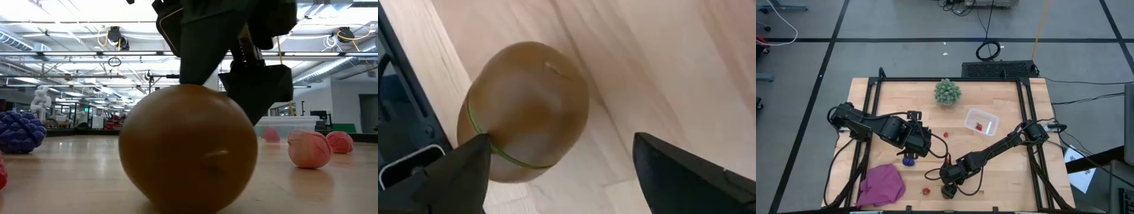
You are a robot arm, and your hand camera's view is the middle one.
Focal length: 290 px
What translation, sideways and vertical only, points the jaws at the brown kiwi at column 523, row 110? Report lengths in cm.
Just 1.4 cm left and 1.3 cm up.

